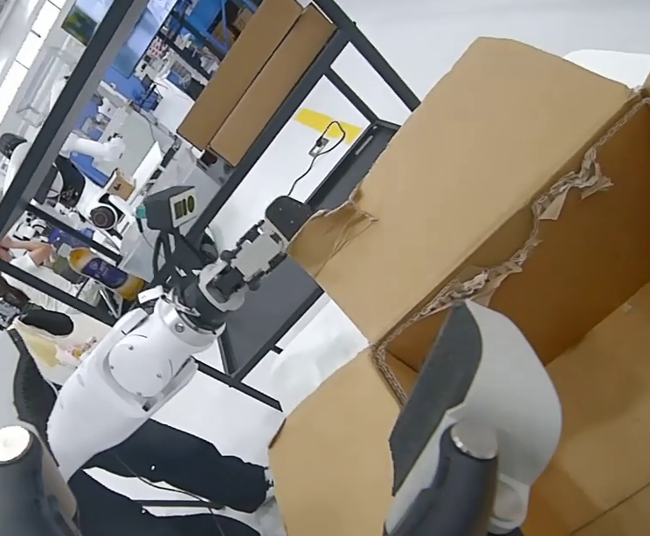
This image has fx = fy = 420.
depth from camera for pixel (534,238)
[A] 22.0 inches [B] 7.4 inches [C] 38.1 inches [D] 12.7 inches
D
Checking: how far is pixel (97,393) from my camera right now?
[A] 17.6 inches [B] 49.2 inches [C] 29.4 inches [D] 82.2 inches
A
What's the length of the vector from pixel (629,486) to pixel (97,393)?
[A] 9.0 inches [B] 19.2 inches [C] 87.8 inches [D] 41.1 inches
B
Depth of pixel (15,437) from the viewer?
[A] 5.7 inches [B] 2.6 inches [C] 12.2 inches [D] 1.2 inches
B
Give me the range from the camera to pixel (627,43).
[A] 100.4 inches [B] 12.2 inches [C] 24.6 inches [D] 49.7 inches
D
